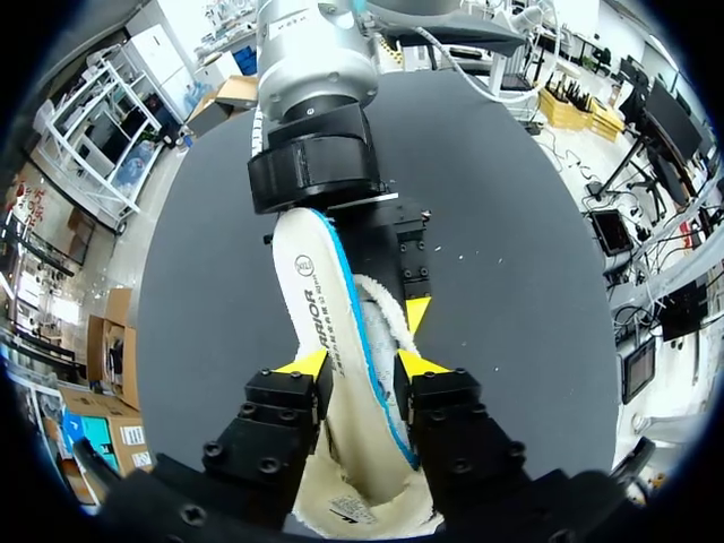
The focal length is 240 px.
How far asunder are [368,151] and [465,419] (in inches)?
4.98

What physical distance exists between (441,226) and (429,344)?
0.381 ft

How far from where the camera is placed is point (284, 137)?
13.6 cm

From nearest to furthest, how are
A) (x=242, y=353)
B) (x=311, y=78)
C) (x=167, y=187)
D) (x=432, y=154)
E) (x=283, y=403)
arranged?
(x=283, y=403), (x=311, y=78), (x=242, y=353), (x=432, y=154), (x=167, y=187)

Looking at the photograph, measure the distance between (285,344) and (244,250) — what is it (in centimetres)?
12.6

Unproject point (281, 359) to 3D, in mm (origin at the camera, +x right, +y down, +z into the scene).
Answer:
(-80, 90, 209)

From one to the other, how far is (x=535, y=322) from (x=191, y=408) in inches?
15.69

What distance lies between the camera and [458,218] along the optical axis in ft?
0.762

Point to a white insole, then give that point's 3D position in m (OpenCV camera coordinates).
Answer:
(317, 306), at (-0.022, 0.019, 0.108)

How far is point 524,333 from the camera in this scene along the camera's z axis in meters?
0.180

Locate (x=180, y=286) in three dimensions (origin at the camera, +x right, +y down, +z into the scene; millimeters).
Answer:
(-261, 30, 266)

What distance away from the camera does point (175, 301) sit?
258 millimetres

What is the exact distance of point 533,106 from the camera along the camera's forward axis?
106.5cm

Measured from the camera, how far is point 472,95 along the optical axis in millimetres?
316

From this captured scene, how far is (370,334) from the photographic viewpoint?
6.86 inches

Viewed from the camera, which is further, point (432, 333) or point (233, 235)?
point (233, 235)

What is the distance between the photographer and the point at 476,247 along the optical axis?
0.715ft

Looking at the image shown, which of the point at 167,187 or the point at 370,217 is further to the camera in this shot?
the point at 167,187
